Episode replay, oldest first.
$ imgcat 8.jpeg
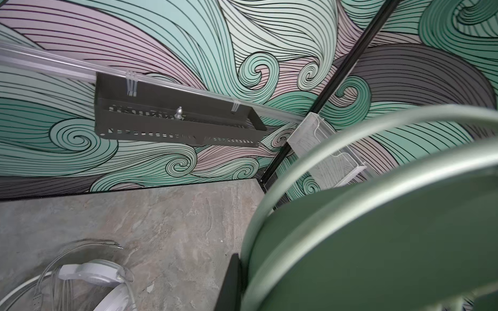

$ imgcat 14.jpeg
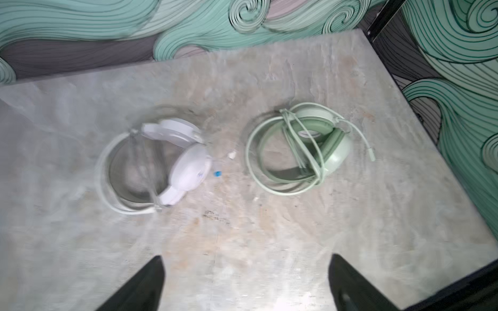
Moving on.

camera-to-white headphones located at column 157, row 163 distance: 40.8 centimeters.
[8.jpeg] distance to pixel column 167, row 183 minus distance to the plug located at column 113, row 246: 22.2 centimeters.
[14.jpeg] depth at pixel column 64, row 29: 40.0 centimeters.
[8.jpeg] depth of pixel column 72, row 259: 43.6 centimeters.
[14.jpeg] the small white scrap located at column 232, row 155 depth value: 43.7 centimeters.
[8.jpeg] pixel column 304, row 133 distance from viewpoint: 74.0 centimeters.
